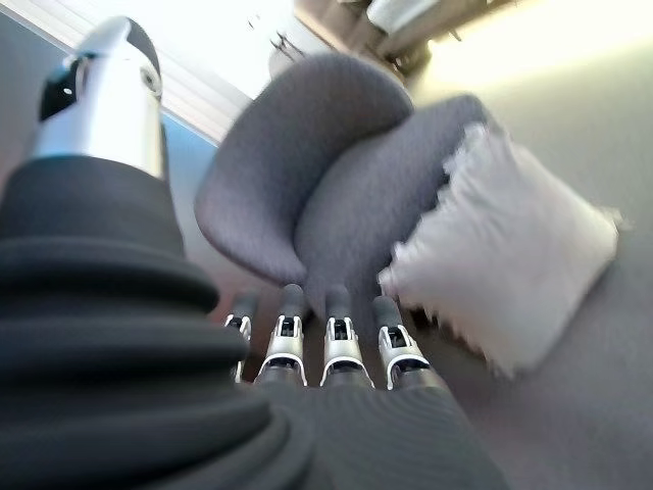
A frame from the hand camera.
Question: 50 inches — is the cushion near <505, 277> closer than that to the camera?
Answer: Yes

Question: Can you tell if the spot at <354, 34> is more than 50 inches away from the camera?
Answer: Yes

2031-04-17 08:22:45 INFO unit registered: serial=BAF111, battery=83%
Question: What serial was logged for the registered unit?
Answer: The logged serial was BAF111.

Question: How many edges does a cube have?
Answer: A cube has 12 edges.

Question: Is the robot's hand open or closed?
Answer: The hand is open, with its fingers extended.

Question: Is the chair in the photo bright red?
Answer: No, it's grey.

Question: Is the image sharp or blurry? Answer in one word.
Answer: Blurry

